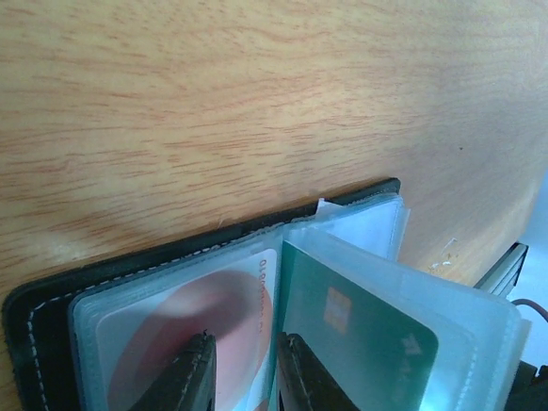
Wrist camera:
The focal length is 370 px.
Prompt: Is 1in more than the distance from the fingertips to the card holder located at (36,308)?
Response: nope

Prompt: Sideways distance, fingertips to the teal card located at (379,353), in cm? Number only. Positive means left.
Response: -3.1

